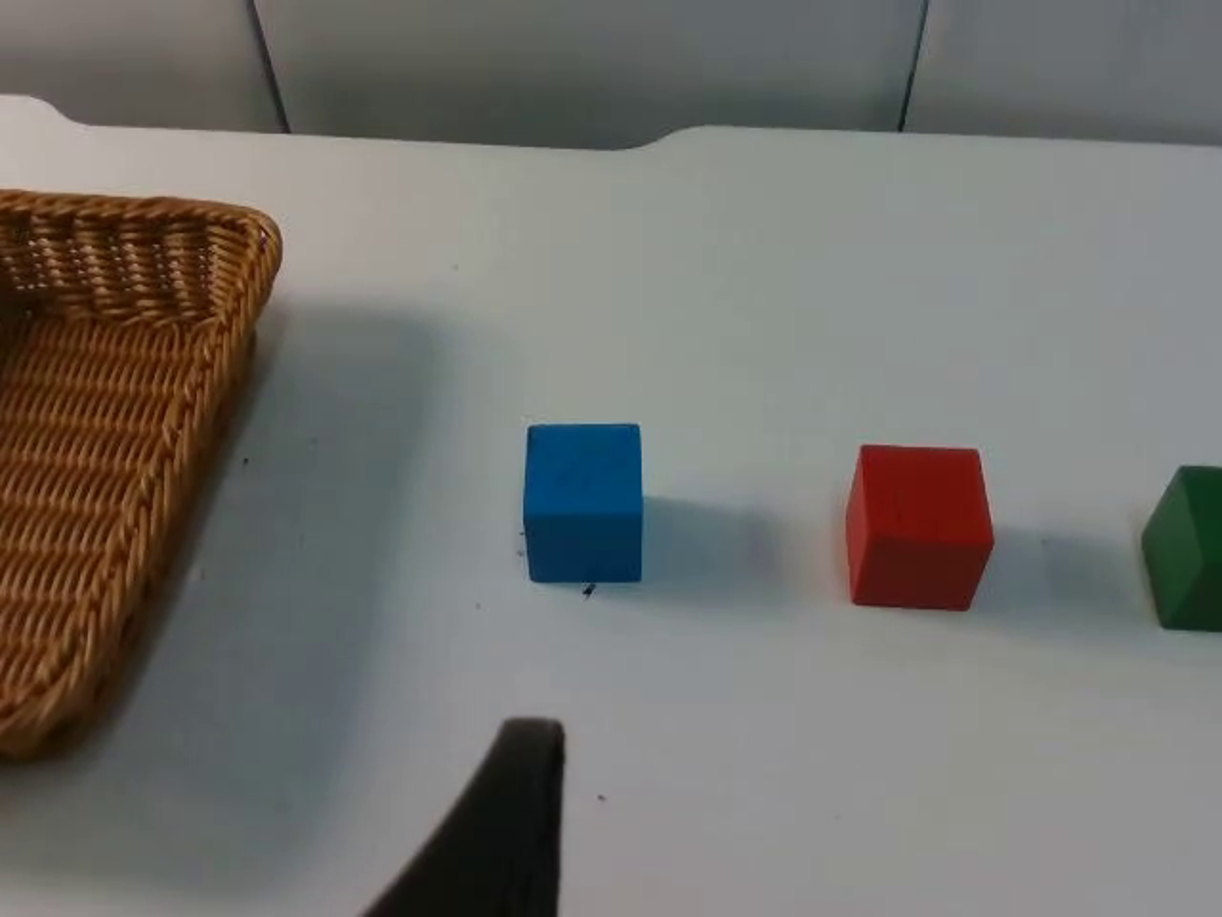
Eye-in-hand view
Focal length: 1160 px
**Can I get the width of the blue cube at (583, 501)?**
48 millimeters

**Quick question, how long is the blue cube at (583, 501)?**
68 millimeters

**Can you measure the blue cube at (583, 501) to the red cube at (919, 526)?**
134 millimeters

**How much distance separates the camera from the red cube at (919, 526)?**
462 millimeters

